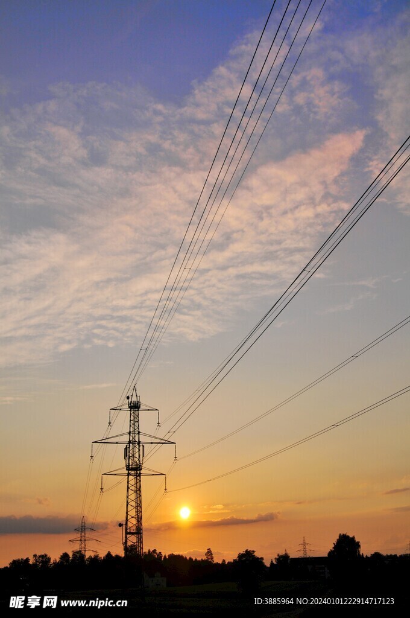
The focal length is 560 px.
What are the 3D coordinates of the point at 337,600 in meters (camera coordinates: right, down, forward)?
(15.34, 33.71, 65.31)

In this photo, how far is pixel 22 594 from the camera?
65500mm

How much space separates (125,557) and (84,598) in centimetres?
1567

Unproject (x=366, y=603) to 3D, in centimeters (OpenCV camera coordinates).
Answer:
(1710, 3105, 5953)

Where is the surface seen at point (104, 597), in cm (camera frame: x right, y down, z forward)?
(-1201, 3445, 6744)

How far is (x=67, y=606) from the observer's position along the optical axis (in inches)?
2463

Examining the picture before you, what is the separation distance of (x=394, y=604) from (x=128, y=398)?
36323 millimetres

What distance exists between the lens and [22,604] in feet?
188

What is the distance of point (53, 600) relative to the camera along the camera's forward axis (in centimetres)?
6297

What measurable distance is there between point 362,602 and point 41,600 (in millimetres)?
35256

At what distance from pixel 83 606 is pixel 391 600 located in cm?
3285

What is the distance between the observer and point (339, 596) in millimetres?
71000

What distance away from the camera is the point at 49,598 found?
64438 millimetres

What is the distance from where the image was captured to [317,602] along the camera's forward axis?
6819 cm

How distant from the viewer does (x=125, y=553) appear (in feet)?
206

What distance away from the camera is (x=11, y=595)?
63.9 metres

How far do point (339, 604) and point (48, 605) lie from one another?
31777 millimetres
